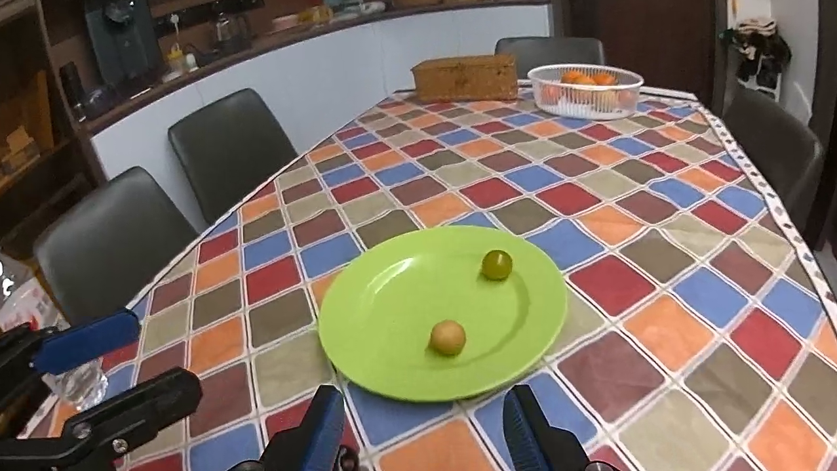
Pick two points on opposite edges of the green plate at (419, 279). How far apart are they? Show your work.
True size ≈ 21.6 cm
Opposite edges: (319, 332), (566, 294)
Apparent size = √((566 - 319)² + (332 - 294)²) = 250 px
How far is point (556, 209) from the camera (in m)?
0.476
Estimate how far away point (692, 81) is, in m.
1.751
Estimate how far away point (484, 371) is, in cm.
29.0
